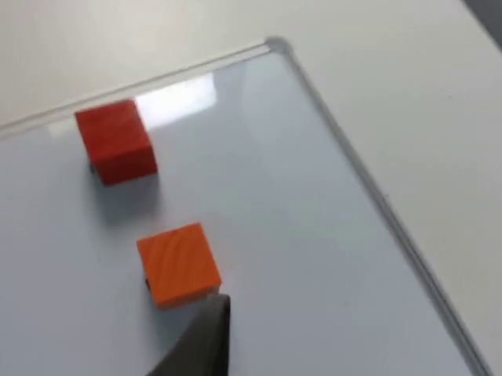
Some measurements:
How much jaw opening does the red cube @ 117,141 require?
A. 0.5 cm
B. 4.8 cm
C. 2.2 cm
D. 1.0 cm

B

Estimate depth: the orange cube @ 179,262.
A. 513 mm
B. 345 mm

B

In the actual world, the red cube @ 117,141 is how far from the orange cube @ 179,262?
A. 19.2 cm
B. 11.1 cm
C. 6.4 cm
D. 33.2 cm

B

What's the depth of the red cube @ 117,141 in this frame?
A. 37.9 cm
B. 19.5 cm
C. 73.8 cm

A

